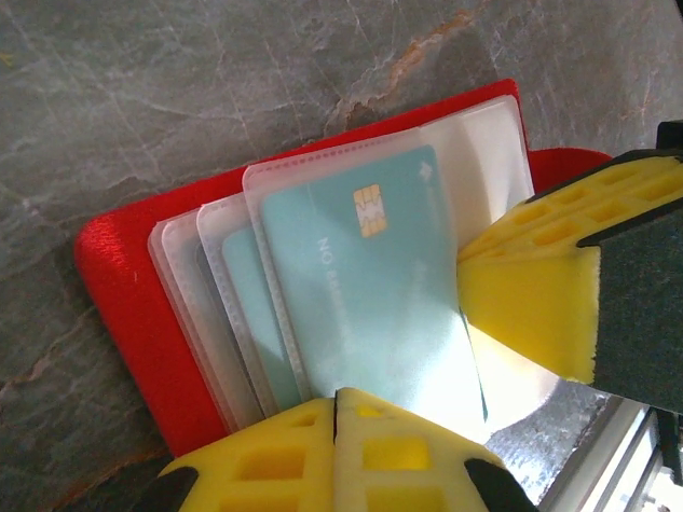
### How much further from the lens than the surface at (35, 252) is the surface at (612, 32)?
17.7 cm

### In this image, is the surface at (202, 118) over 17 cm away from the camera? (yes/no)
no

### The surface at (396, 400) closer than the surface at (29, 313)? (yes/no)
no

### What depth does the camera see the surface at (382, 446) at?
7.1 cm

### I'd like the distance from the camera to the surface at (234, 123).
9.0 cm

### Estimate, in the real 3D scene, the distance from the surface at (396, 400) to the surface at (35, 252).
8.2 cm

